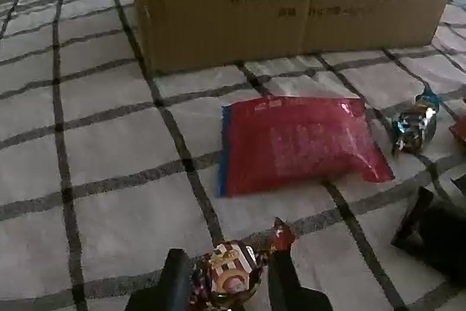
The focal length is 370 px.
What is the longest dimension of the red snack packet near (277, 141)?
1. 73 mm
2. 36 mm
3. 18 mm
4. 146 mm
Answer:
1. 73 mm
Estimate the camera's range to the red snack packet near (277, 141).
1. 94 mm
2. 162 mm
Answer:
2. 162 mm
